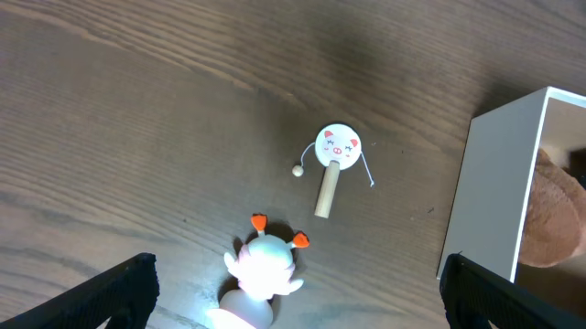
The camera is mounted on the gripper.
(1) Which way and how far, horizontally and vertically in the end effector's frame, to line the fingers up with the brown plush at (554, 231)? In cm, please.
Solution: Right by 22.5 cm, then down by 9.2 cm.
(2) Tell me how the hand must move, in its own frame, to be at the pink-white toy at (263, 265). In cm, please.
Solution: Left by 2.9 cm, then down by 12.7 cm, then forward by 13.0 cm.
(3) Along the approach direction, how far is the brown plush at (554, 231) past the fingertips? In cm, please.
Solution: 13.4 cm.
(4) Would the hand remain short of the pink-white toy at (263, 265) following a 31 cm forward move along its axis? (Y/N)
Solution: N.
